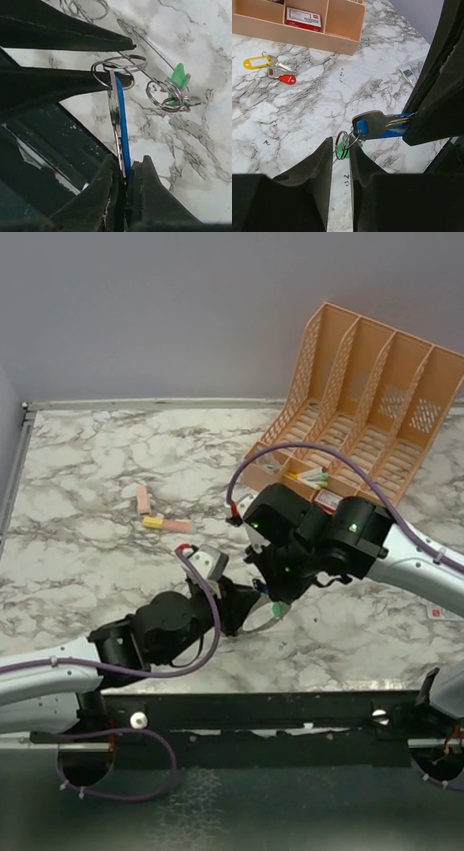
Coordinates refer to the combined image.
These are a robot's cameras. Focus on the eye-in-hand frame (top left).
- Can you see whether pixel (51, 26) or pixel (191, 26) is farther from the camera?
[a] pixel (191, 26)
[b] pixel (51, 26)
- a
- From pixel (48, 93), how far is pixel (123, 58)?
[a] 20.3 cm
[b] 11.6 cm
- a
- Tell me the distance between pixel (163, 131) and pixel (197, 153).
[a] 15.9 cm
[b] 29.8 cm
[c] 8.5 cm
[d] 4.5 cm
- d
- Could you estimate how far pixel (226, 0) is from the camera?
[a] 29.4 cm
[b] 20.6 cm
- a
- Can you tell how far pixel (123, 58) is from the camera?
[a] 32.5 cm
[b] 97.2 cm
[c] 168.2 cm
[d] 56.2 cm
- a
